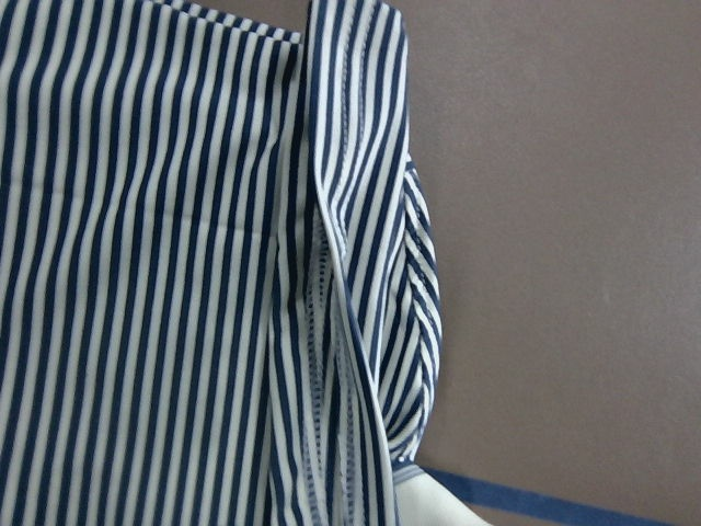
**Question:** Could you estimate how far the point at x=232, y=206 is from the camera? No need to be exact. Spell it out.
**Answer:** Seven inches

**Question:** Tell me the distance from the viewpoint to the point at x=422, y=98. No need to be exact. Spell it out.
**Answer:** Eight inches

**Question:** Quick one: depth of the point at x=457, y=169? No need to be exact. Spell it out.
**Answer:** Eight inches

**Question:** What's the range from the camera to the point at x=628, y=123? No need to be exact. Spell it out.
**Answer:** Nine inches

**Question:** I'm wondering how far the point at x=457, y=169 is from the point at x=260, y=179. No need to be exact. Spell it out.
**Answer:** Three inches

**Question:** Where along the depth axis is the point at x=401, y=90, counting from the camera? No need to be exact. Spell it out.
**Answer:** Seven inches

